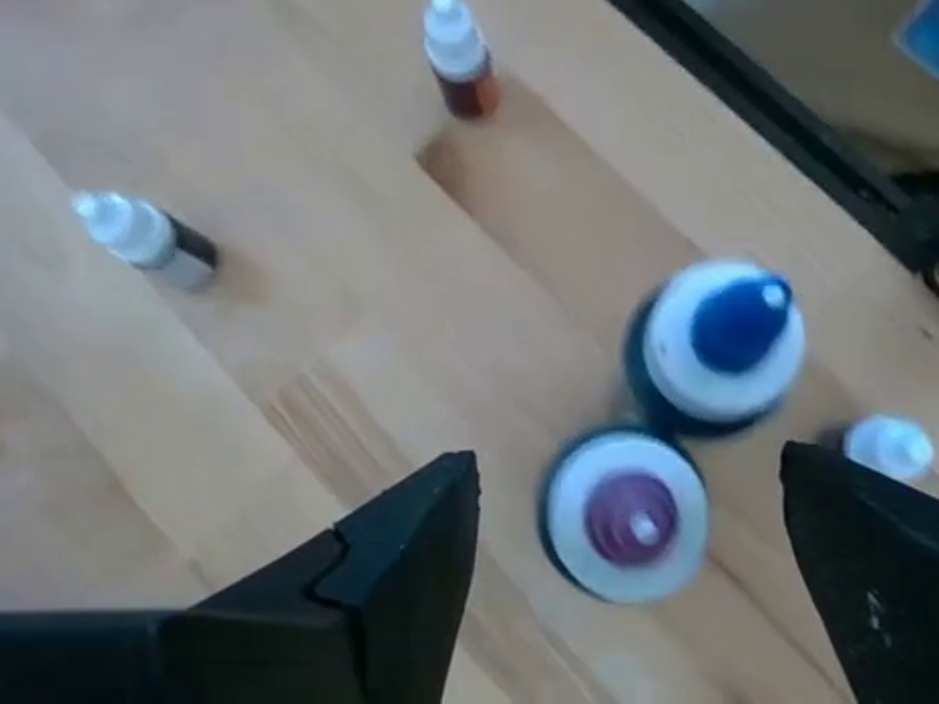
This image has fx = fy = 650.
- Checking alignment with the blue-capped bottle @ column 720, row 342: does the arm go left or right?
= right
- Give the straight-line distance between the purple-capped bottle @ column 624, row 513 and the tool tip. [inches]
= 0.9
